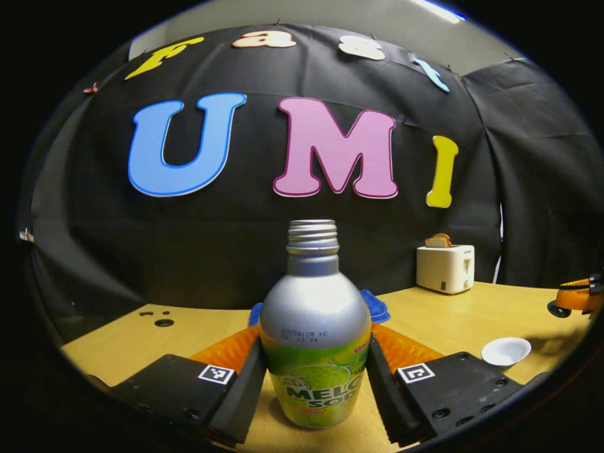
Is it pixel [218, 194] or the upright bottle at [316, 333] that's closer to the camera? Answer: The upright bottle at [316, 333].
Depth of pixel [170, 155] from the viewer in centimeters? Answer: 38.9 centimeters.
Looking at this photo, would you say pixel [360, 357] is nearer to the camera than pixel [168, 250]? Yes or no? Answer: Yes.
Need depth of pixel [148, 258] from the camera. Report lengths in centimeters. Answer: 41.6 centimeters.
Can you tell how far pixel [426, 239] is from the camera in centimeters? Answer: 61.9 centimeters.
